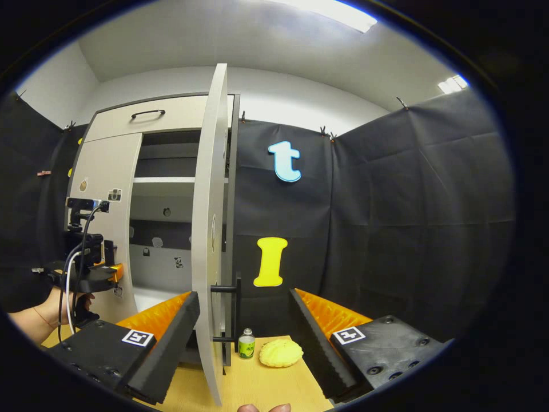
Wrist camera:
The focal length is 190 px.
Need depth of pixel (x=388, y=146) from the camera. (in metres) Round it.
0.65 m
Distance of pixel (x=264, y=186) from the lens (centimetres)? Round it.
82 cm
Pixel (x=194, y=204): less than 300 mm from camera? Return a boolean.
True
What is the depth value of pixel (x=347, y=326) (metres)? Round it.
0.08 m
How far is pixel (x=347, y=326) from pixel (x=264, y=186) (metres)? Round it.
0.77 m
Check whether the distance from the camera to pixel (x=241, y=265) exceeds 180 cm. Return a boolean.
False
